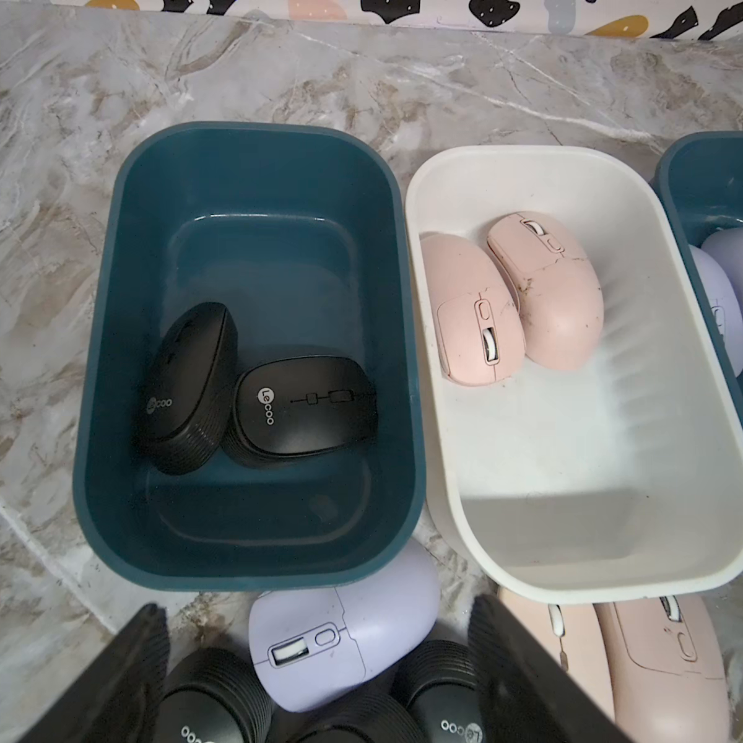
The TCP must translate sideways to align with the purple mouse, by 0.031 m right.
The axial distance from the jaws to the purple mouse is 0.076 m.
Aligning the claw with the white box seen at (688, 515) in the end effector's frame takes 0.211 m right and 0.077 m down.
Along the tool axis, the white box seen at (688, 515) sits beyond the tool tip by 0.115 m.
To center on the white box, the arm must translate right.
